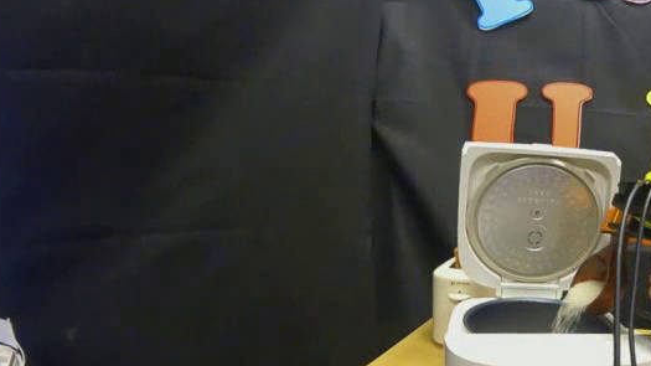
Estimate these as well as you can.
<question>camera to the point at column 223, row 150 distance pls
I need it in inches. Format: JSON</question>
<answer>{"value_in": 31}</answer>
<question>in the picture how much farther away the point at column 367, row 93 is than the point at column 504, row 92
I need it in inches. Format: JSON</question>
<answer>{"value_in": 5}</answer>
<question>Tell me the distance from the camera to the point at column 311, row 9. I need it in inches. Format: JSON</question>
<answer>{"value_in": 35}</answer>
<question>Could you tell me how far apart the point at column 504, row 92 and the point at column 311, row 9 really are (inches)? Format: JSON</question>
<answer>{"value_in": 21}</answer>
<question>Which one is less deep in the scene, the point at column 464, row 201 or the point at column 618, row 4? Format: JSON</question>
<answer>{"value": "point at column 464, row 201"}</answer>
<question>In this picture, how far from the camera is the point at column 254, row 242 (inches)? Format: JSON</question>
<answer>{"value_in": 33}</answer>
